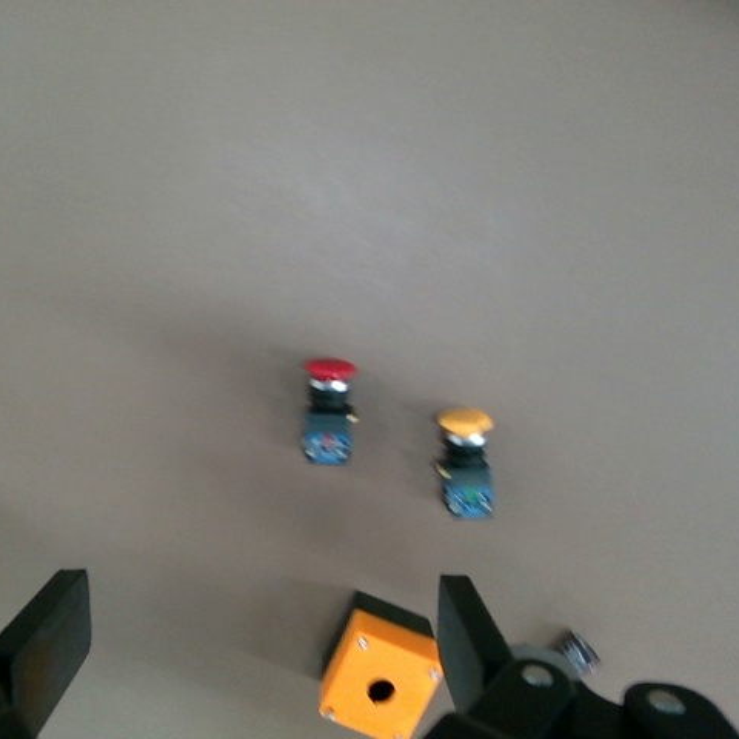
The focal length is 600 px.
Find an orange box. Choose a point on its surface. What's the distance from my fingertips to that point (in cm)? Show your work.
Where the fingertips would meet: pixel (269, 588), depth ≈ 16.4 cm
Orange box: pixel (382, 678), depth ≈ 45.0 cm
Forward = object depth - fingertip depth = 45.0 - 16.4 = 28.6 cm
Right of the fingertips ≈ 6.7 cm
Down from the fingertips ≈ 17.3 cm
Distance = sqrt(forward^2 + right^2 + down^2) = sqrt(28.6^2 + 6.7^2 + 17.3^2) = 34.1 cm
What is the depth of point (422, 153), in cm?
44.8
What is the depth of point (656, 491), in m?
0.483
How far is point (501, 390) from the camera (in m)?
0.475
